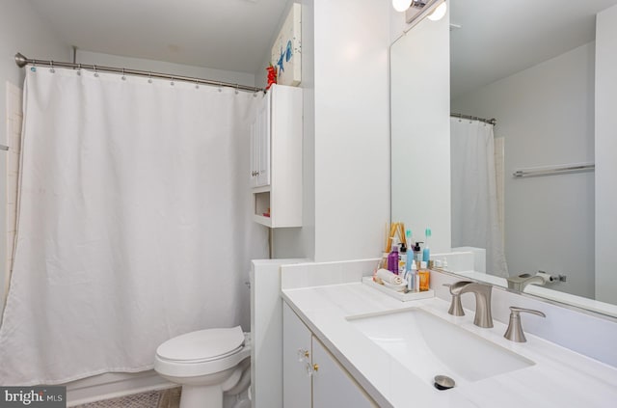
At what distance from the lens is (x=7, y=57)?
156 centimetres

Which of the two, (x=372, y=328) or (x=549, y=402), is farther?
(x=372, y=328)

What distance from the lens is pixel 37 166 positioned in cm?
164

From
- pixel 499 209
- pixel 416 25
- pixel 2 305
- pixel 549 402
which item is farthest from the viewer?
pixel 2 305

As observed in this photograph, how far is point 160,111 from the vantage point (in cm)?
183

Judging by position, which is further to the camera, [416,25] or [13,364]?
[13,364]

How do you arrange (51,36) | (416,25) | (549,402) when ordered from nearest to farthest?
(549,402)
(416,25)
(51,36)

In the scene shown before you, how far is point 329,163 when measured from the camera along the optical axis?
1.33 m

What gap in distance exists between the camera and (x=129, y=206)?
176 cm

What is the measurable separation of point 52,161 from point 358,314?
1851mm

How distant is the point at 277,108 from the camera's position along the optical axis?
1.43m

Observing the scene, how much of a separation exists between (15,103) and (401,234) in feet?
7.21

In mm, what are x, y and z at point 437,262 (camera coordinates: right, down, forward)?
(530, 242, 1208)

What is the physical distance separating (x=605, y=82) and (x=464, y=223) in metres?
0.56

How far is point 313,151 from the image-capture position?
132 cm

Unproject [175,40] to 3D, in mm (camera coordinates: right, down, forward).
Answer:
(-997, -1225, 2205)

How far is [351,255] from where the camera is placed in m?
1.37

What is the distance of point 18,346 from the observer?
1587 millimetres

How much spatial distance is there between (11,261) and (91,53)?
5.57ft

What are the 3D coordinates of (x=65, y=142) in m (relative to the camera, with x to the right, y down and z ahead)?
(-1.39, -0.35, 1.67)

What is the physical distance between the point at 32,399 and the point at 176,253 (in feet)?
3.32

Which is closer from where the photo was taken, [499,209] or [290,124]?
[499,209]

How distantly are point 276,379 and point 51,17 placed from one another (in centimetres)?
259
